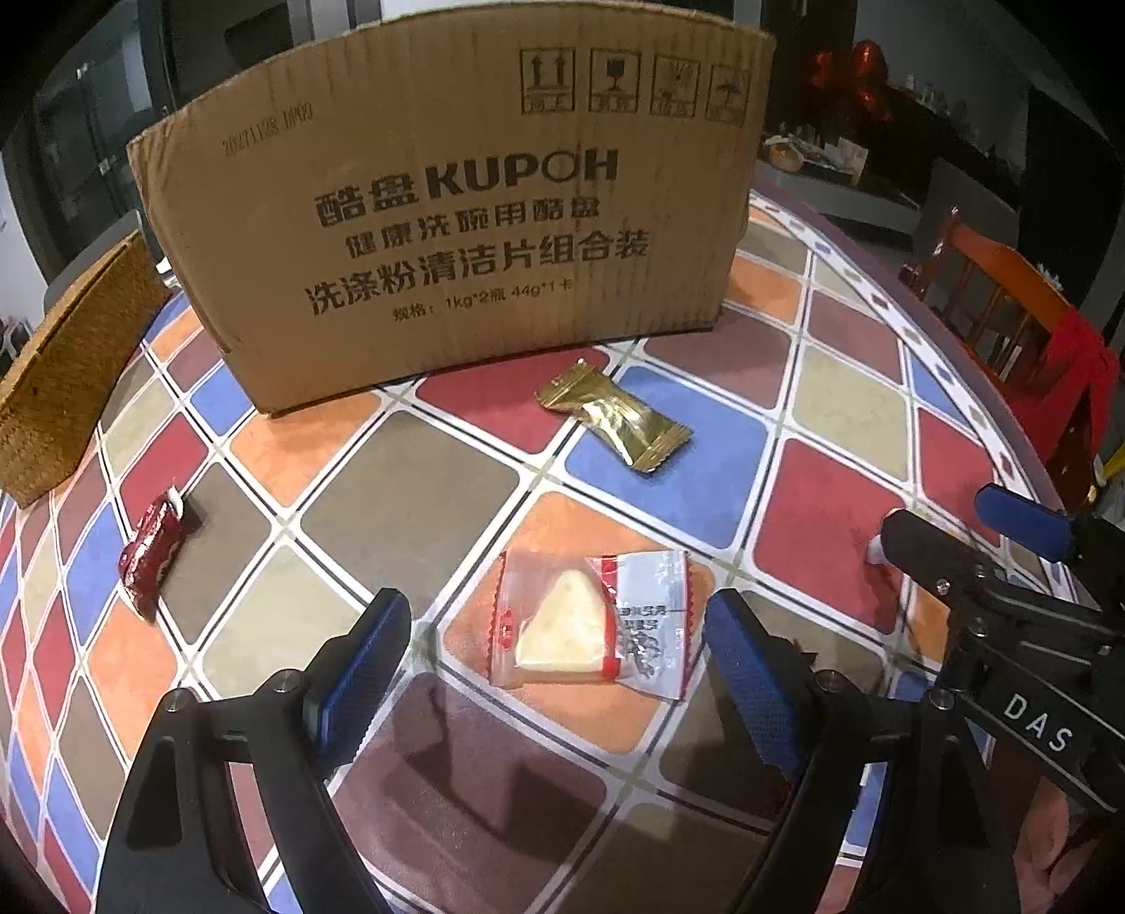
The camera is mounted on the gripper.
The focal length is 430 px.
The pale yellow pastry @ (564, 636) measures 2.1 cm across.
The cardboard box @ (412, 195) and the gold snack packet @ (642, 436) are 11.9 cm apart.
